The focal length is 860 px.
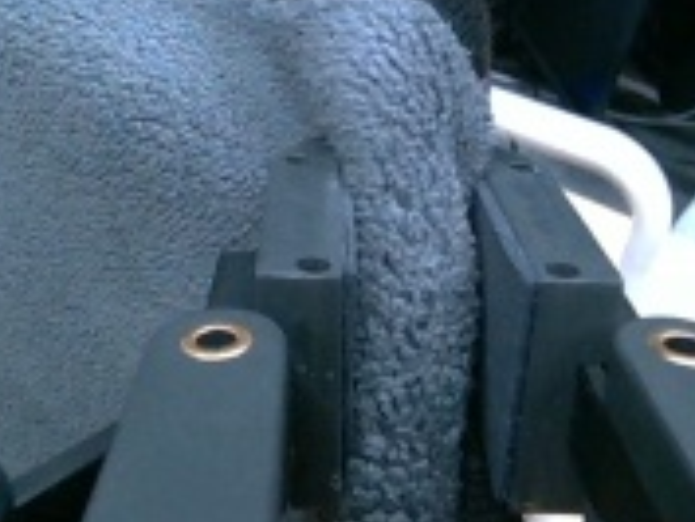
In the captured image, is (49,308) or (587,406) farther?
(49,308)

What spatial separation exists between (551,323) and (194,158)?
4.9 centimetres

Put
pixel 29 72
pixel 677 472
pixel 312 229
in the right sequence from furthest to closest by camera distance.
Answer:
pixel 29 72 → pixel 312 229 → pixel 677 472

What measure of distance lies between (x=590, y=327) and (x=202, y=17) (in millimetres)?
65

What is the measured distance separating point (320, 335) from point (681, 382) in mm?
29

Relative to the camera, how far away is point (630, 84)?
206.2 centimetres

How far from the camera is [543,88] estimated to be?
6.609 feet

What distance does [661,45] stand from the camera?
6.405ft

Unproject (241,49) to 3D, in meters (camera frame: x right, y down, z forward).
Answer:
(-0.013, -0.027, 0.105)

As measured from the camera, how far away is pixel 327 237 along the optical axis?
7.9 centimetres

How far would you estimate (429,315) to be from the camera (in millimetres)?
87

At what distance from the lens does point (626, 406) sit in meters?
0.068

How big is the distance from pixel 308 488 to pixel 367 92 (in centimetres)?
4.2

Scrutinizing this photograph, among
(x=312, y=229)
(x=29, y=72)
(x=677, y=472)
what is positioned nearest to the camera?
(x=677, y=472)

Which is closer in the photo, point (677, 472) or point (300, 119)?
point (677, 472)

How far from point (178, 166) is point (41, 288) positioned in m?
0.031

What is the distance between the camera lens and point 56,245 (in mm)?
118

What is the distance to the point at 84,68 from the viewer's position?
0.114 metres

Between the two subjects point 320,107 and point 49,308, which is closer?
point 320,107

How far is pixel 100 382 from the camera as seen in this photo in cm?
11.5

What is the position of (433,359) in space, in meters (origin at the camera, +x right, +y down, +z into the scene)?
(0.009, 0.010, 0.087)

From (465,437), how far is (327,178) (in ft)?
0.099

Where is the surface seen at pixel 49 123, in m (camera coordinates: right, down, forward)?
(-0.041, -0.019, 0.116)
